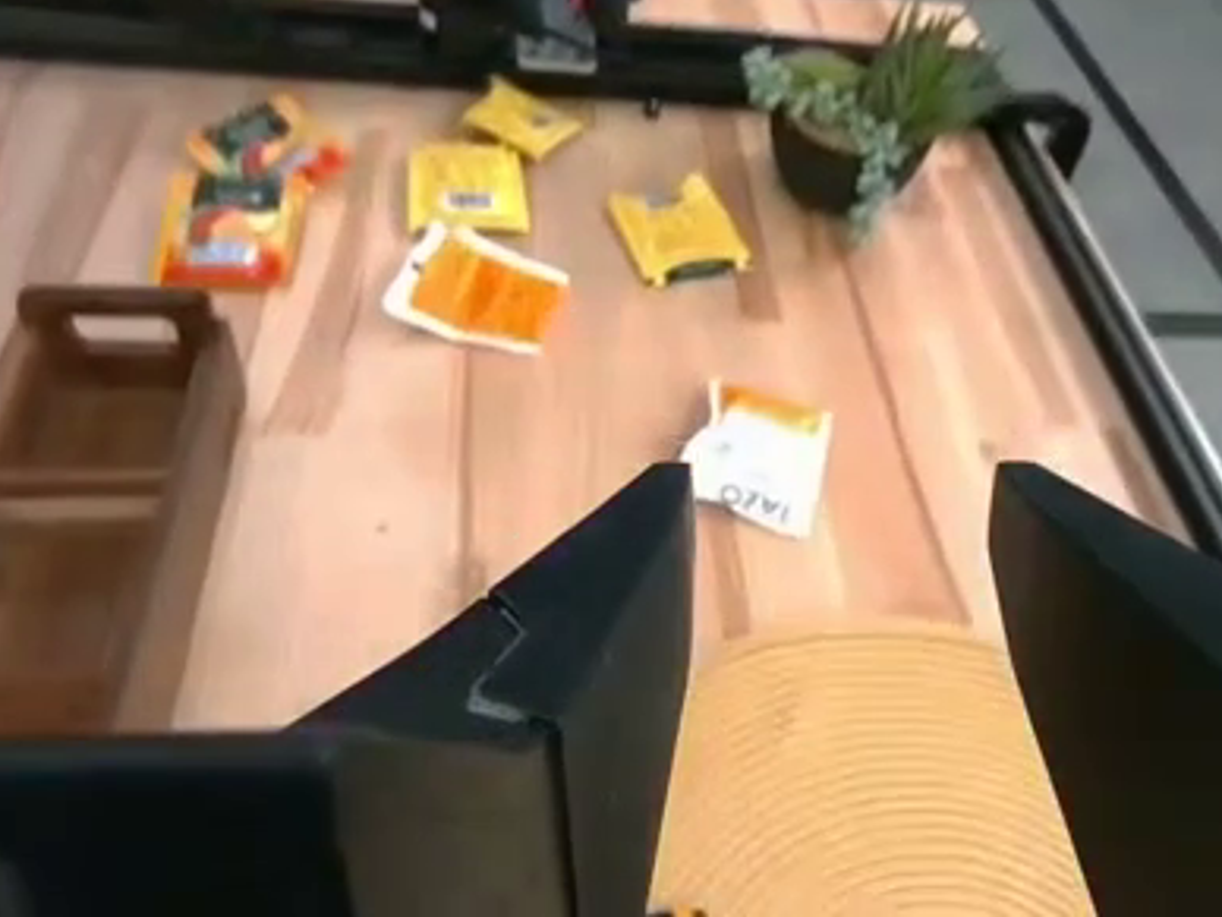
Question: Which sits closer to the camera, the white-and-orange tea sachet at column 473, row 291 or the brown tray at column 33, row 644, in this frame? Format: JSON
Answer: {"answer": "brown tray"}

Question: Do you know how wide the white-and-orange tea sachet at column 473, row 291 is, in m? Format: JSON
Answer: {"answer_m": 0.078}

